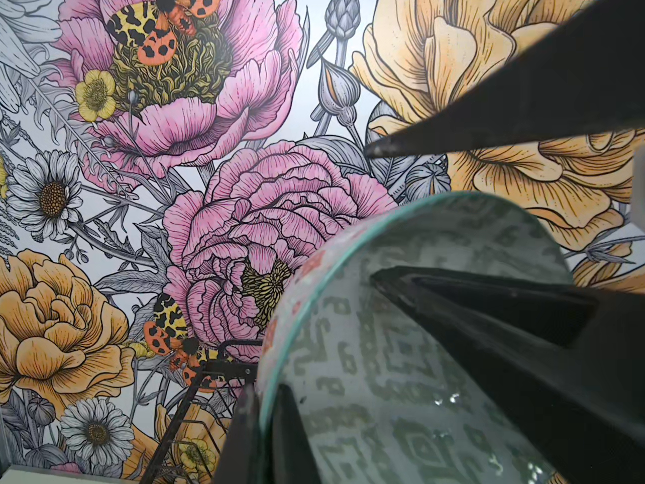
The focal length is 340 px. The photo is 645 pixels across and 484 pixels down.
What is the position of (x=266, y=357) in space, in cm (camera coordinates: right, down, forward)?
(-1.5, 2.8, 9.0)

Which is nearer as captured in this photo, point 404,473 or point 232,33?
point 404,473

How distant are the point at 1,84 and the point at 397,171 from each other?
20.84 inches

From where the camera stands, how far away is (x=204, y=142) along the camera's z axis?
40.8 centimetres

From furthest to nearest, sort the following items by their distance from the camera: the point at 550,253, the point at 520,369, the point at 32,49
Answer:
the point at 32,49 → the point at 550,253 → the point at 520,369

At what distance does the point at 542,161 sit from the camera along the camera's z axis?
0.42 m

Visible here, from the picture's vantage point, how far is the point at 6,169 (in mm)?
404

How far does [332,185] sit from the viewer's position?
42.6 centimetres

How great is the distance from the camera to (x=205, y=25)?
1.226ft

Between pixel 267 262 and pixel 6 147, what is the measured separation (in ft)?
1.29

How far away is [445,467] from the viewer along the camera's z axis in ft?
0.48

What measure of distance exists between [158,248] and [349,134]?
0.29 meters

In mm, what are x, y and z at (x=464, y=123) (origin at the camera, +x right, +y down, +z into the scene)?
(29, -24, 76)

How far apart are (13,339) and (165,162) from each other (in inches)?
14.82

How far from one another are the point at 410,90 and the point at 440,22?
2.81 inches

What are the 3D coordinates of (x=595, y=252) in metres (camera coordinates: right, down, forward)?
(0.308, 0.008, 0.452)

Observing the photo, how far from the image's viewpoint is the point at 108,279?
0.45 m

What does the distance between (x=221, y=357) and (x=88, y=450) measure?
29.8 centimetres

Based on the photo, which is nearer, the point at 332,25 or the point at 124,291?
the point at 332,25

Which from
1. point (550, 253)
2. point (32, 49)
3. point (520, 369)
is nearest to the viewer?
point (520, 369)

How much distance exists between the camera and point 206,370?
0.39 metres

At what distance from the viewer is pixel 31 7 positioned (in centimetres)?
35.5

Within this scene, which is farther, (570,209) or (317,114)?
(570,209)
